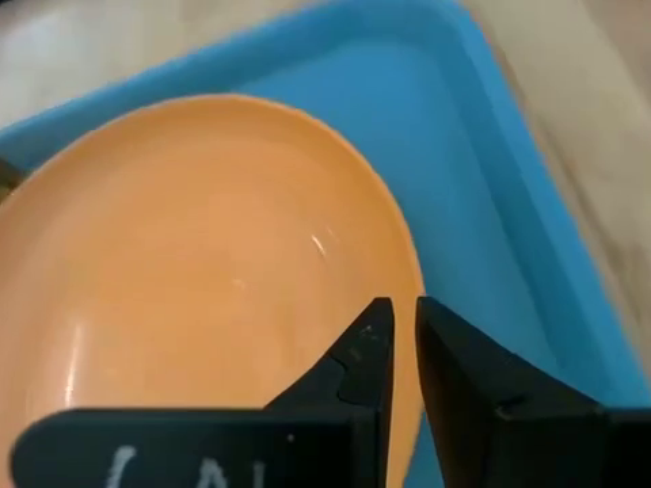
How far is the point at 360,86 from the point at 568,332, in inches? about 7.0 inches
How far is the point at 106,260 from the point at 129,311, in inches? about 1.1 inches
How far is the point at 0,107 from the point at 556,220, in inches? about 16.9 inches
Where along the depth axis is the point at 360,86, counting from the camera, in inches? about 10.3 inches
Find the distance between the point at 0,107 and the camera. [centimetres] about 38.3 centimetres
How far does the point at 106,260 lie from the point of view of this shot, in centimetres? about 23.3 centimetres
